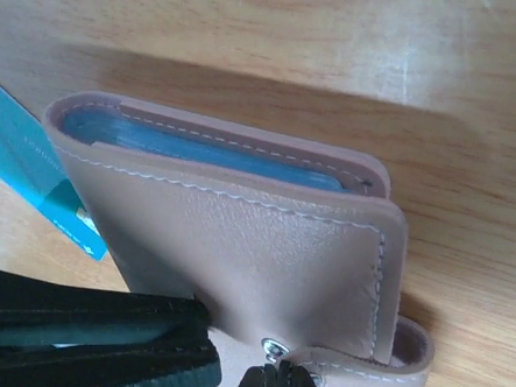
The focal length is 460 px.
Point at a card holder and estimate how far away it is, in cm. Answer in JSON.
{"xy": [278, 229], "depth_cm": 7.3}
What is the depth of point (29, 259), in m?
0.219
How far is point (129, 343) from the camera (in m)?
0.108
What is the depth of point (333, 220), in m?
0.066
